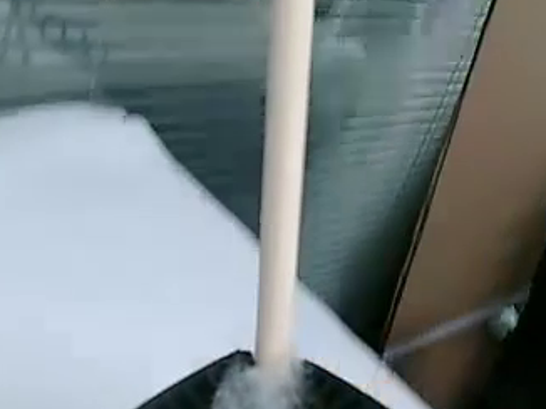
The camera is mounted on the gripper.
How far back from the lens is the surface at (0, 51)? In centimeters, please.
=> approximately 70.2 cm
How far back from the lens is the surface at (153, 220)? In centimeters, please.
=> approximately 64.2 cm
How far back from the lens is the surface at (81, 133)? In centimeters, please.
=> approximately 71.1 cm
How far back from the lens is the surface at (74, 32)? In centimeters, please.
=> approximately 74.2 cm
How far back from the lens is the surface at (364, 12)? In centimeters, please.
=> approximately 99.3 cm
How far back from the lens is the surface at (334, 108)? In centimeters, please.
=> approximately 105.2 cm
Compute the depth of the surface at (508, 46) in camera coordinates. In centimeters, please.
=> approximately 114.7 cm
